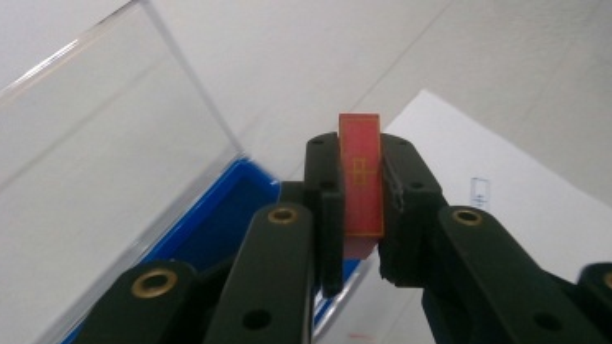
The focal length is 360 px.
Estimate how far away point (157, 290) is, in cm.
6.3
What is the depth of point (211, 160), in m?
0.20
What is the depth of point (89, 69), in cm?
22.0
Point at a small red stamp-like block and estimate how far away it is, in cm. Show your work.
Position in the image: (361, 176)
Edges: (359, 113), (363, 238)
Span in pixels = sqrt((363 - 359)**2 + (238 - 113)**2) = 125 px
Actual span ~ 3.8 cm
Depth = focal length * actual span / span in pixels = 360 * 3.8 / 125 = 10.9 cm
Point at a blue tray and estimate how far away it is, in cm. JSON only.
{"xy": [229, 211], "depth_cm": 17.8}
